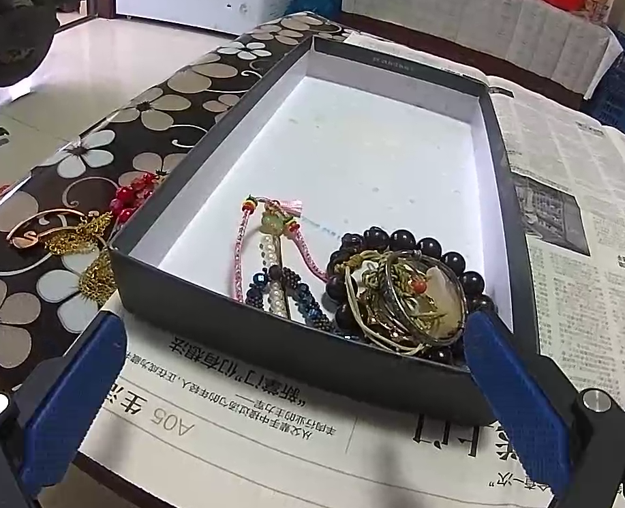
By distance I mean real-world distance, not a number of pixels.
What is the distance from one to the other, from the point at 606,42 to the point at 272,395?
6.050 ft

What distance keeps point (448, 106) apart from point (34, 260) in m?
0.351

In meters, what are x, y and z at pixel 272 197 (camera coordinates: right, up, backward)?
(-0.023, 0.033, -0.242)

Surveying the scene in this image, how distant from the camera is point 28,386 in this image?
0.229ft

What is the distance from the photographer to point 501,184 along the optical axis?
0.245 m

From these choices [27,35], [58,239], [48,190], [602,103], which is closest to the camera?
[58,239]

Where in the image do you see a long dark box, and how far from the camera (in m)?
[497, 176], 0.253 m

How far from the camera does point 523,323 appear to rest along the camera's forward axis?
6.40 inches

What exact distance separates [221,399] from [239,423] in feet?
0.042

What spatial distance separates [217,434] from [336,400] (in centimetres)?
5.0

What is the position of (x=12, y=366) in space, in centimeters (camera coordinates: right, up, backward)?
(-12.7, -5.3, -14.3)

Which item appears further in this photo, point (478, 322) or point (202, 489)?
point (202, 489)

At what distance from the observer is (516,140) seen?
1.187ft

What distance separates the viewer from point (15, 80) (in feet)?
3.446

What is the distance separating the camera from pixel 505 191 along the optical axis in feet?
0.770

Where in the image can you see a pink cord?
[302,249]

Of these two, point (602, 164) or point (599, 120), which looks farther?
point (599, 120)

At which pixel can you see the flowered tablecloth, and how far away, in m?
(174,93), 0.324 m

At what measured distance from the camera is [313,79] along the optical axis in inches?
14.54

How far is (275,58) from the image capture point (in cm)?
40.6
